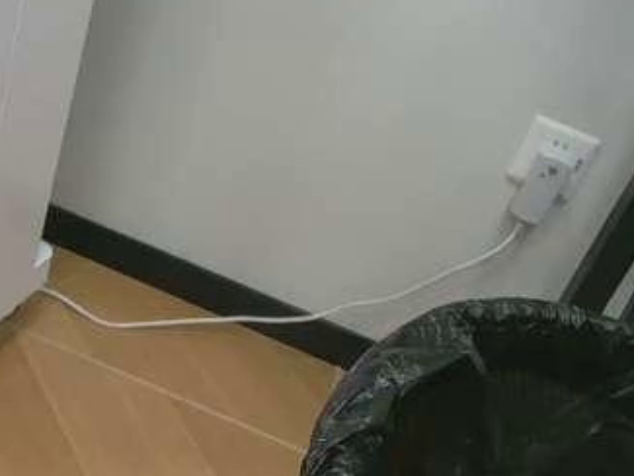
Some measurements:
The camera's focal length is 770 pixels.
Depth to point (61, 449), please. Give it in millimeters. 772
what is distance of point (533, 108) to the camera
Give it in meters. 0.982
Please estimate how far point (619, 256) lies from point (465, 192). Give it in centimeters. 22.2
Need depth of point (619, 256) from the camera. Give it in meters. 0.879
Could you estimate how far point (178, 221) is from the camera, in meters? 1.106
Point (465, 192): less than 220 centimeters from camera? yes
